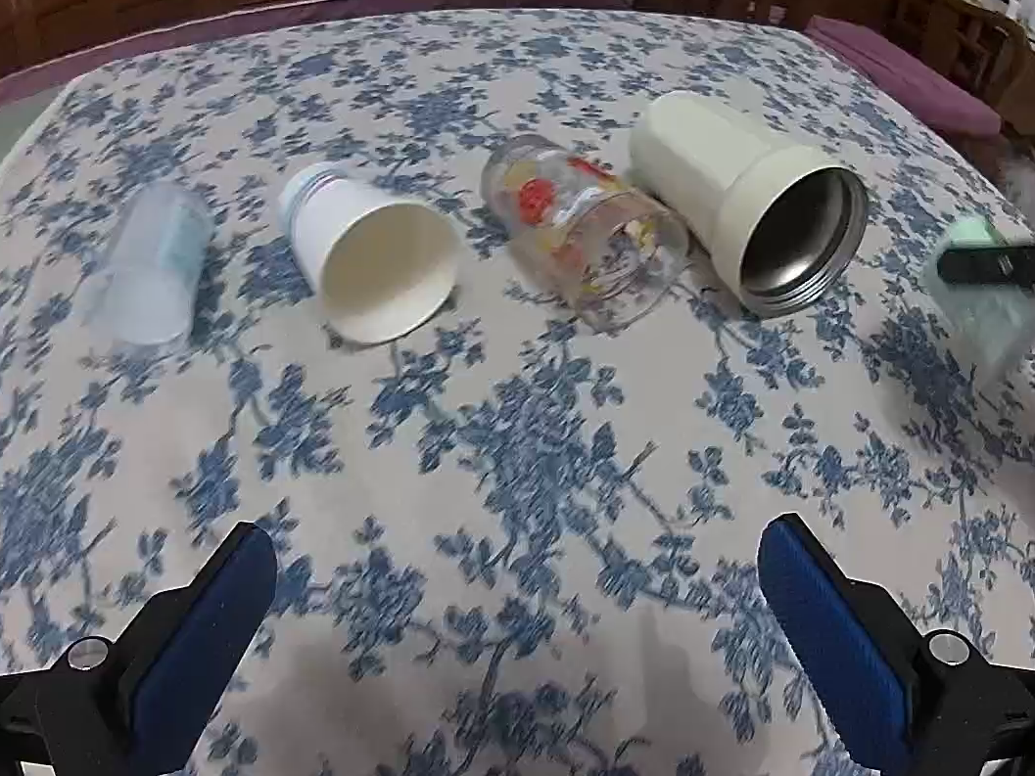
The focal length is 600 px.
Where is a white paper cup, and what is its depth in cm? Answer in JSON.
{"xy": [381, 257], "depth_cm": 25.7}
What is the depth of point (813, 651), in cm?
8.8
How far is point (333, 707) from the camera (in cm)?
17.0
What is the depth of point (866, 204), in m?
0.271
